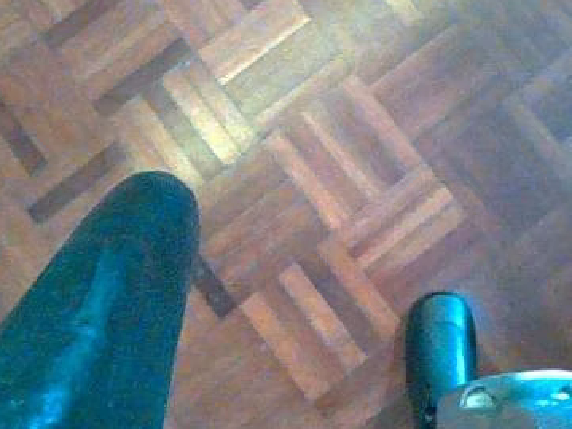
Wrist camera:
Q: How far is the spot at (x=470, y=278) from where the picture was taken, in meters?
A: 0.657 meters
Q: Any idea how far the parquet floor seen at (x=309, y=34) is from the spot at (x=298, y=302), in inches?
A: 11.3 inches
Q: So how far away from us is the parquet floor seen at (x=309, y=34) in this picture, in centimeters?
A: 69.4 centimeters
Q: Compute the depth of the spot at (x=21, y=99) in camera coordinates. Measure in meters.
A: 0.731 meters
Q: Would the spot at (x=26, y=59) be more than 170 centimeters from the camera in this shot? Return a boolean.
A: false
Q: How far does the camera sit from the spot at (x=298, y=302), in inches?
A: 26.6 inches
